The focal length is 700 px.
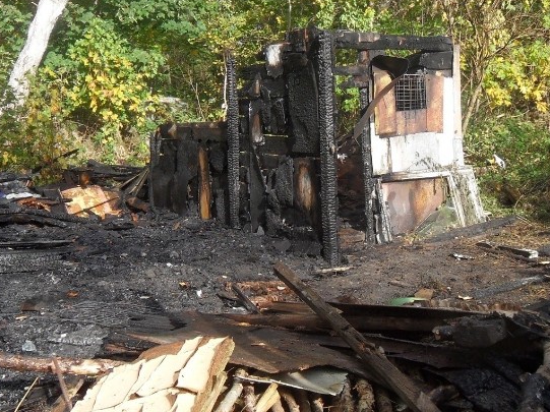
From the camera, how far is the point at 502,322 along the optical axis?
461cm

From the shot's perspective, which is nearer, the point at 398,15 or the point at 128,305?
the point at 128,305

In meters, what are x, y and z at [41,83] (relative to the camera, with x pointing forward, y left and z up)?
(14.82, 4.87, 2.54)

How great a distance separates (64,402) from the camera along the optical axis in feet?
14.4

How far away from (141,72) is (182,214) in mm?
6609

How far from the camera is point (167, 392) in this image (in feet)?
12.9

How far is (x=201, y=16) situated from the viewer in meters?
18.3

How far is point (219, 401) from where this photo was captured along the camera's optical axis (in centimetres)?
420

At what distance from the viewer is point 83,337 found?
591cm

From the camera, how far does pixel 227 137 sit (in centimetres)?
1023

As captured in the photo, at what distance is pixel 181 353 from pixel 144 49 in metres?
15.0

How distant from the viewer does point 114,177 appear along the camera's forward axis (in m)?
13.7

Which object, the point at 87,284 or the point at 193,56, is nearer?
the point at 87,284

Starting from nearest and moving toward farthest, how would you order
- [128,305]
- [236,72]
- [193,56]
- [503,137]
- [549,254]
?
[128,305]
[549,254]
[236,72]
[503,137]
[193,56]

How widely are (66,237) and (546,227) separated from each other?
6761 millimetres

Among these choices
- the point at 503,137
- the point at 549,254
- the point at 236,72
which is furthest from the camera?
the point at 503,137

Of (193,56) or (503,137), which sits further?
(193,56)

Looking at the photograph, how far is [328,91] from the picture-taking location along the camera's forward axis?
8327mm

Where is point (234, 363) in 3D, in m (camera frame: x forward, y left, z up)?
(4.36, 0.25, -0.98)

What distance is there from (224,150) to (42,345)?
17.0 feet

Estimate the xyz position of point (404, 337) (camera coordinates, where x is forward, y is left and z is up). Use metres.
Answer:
(5.15, -0.95, -0.97)

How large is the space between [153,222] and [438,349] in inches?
288

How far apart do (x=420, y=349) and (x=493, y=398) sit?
66 centimetres
